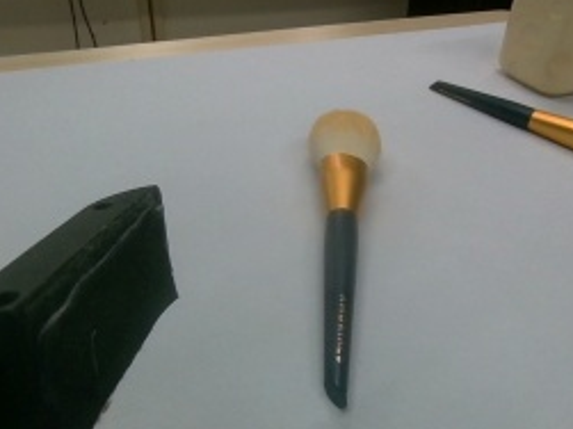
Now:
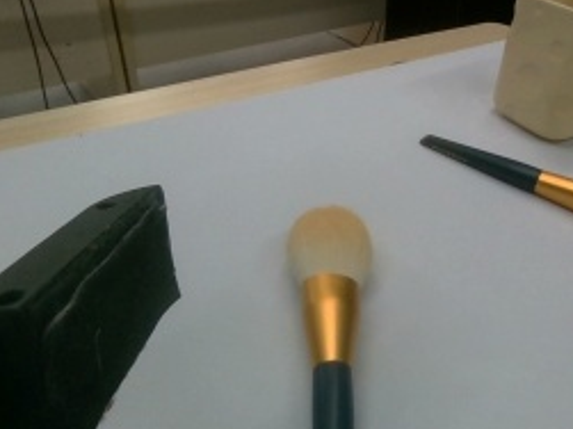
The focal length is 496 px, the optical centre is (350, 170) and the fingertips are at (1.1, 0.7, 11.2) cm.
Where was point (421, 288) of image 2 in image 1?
[421, 184]
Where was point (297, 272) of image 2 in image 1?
[316, 157]
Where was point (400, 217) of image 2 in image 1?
[407, 137]
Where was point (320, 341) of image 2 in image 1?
[333, 195]
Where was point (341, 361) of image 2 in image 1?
[349, 210]
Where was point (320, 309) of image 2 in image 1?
[334, 175]
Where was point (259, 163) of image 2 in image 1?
[282, 91]
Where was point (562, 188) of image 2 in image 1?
[552, 123]
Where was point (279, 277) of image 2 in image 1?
[300, 167]
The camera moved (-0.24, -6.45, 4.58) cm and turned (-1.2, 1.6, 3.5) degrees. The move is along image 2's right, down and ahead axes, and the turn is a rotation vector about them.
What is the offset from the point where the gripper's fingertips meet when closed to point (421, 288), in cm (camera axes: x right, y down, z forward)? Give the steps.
In image 1: (421, 184)
Lens distortion: small
Corrected for the turn = (421, 184) rotated by (1.2, -1.6, -3.5) degrees = (407, 170)
Shift in y = 170 − 288 = -118 px
Pixels from centre = 170 − 170 = 0 px
Depth = (focal length × move down − pixels from centre × move ahead) ÷ shift = (496 × (-6.45) − 0 × 4.58) ÷ (-118) = (-3199.2 − 0) ÷ (-118) = -3199.2 ÷ (-118) = 27.1 cm
Right of the camera = (x − centre x) × depth ÷ focal length = (421 − 350) × 27.1 ÷ 496 = 3.9 cm
Down from the camera = (y − centre y) × depth ÷ focal length = (288 − 170) × 27.1 ÷ 496 = 6.4 cm
Offset = (right, down, depth) − fingertips = (3.9, 6.4, 27.1) − (1.1, 0.7, 11.2) = (2.8, 5.7, 15.9) cm
Between the fingers? no
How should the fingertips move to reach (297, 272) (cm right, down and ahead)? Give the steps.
In image 1: (316, 157)
Lens distortion: small
Corrected for the turn = (316, 157) rotated by (1.2, -1.6, -3.5) degrees = (301, 149)
Shift in y = 149 − 272 = -123 px
Pixels from centre = 149 − 170 = -21 px
Depth = (focal length × move down − pixels from centre × move ahead) ÷ shift = (496 × (-6.45) − (-21) × 4.58) ÷ (-123) = (-3199.2 − (-96.18)) ÷ (-123) = -3103.02 ÷ (-123) = 25.2 cm
Right of the camera = (x − centre x) × depth ÷ focal length = (297 − 350) × 25.2 ÷ 496 = -2.7 cm
Down from the camera = (y − centre y) × depth ÷ focal length = (272 − 170) × 25.2 ÷ 496 = 5.2 cm
Offset = (right, down, depth) − fingertips = (-2.7, 5.2, 25.2) − (1.1, 0.7, 11.2) = (-3.8, 4.5, 14.0) cm
Between the fingers? no
